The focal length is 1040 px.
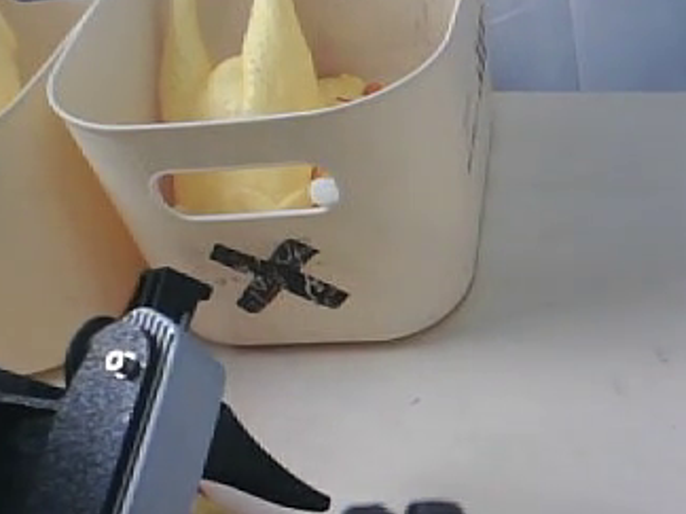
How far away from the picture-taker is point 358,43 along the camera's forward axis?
2.092 feet

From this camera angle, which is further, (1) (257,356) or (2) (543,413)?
(1) (257,356)

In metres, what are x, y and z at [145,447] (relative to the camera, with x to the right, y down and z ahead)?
(-0.047, 0.046, 0.251)

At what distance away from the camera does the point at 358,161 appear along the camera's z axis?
411 mm

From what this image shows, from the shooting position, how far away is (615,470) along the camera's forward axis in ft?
1.353

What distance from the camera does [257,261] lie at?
1.515 feet

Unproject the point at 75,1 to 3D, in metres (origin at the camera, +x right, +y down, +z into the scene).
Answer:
(-0.160, -0.153, 0.645)

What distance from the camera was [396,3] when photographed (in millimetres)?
619

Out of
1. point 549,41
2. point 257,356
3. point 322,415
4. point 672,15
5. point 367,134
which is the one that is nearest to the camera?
point 367,134

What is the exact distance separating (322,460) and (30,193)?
17.5cm

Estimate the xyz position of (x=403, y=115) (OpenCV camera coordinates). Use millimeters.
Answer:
(24, -55, 407)

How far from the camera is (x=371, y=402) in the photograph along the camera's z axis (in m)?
0.472

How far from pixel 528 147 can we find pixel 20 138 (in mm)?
274

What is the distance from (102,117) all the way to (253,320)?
0.378ft

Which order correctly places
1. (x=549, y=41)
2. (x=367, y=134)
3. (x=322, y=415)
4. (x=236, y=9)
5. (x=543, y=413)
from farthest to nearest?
(x=549, y=41), (x=236, y=9), (x=322, y=415), (x=543, y=413), (x=367, y=134)

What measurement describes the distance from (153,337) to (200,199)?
213mm

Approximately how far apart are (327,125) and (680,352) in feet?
0.610

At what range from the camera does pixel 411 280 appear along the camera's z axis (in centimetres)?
46.7

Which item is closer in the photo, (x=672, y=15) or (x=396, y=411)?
(x=396, y=411)

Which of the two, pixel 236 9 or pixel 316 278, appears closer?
pixel 316 278

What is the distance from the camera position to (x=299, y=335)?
1.631ft

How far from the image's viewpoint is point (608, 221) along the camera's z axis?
20.62 inches

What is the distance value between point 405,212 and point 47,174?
0.163 m
